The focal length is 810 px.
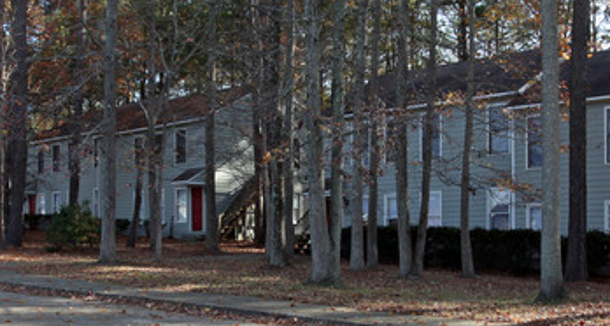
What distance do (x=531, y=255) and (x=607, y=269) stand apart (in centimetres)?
210

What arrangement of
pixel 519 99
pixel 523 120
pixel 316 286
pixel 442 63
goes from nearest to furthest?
pixel 316 286 → pixel 523 120 → pixel 519 99 → pixel 442 63

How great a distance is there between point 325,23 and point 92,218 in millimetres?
9473

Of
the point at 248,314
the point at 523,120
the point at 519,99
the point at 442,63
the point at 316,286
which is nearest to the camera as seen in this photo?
the point at 248,314

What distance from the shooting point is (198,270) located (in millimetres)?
19370

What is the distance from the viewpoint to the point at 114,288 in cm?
1569

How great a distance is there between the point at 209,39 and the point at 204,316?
11.7 meters

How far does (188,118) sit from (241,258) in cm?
1337

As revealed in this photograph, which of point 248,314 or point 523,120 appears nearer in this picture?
point 248,314

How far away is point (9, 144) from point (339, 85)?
21463 millimetres

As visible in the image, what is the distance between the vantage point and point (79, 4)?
2706 centimetres

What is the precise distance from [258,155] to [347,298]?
39.8ft

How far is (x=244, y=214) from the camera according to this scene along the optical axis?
116 ft

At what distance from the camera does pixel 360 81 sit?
60.1 ft

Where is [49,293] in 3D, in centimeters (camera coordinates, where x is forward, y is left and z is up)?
(1524, 459, -237)

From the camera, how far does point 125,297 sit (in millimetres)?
14424

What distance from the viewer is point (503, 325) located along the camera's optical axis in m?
10.8

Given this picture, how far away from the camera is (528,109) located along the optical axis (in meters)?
22.5

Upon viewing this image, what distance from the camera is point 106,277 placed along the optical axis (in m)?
17.5

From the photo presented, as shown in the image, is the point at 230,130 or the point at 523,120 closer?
the point at 523,120

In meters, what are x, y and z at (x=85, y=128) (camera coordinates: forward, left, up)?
(33.28, 8.68, 1.36)

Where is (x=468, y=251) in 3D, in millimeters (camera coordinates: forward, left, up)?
(19909, -4092, -2214)

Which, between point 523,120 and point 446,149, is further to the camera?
point 446,149
